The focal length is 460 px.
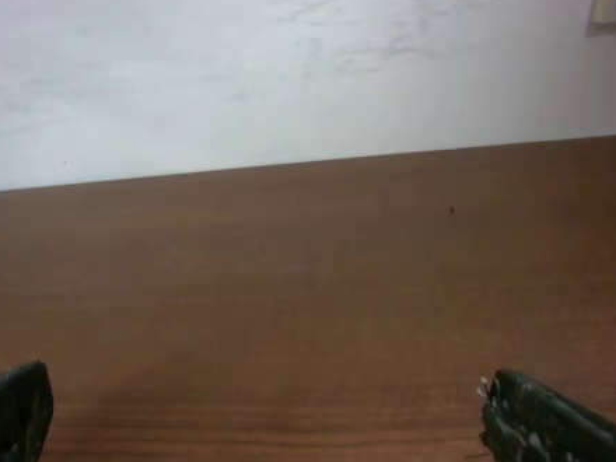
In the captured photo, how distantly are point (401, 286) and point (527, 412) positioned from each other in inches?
11.94

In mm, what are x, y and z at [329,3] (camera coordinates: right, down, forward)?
(25, -265, 526)

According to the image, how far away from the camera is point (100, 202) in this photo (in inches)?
22.45

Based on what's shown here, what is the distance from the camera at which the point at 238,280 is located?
406mm

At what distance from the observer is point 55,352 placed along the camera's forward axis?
0.344m

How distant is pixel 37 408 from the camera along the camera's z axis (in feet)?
0.281

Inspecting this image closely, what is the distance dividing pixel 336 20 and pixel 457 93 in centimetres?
17.9

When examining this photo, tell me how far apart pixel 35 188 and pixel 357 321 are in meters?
0.533

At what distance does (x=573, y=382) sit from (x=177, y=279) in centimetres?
31.3

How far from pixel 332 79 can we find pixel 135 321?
1.240ft

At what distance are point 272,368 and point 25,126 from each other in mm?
511

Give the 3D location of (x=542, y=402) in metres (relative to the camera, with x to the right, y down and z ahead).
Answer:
(0.040, 0.029, 0.081)

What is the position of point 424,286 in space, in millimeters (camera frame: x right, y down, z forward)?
(95, 45, 383)

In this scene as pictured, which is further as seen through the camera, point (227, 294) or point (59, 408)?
point (227, 294)

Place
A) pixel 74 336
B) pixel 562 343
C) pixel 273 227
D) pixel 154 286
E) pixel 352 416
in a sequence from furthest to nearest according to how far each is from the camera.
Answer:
pixel 273 227 → pixel 154 286 → pixel 74 336 → pixel 562 343 → pixel 352 416

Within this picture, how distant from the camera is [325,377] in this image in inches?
12.17

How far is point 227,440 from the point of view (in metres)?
0.272

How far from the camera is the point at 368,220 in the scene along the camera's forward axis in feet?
1.572

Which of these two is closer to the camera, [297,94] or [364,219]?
[364,219]

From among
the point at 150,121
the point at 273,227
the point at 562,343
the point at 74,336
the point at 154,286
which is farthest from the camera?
the point at 150,121

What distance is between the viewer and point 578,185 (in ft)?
1.674

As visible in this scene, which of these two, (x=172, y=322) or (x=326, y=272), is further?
(x=326, y=272)

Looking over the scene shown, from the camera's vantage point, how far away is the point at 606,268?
1.270 feet
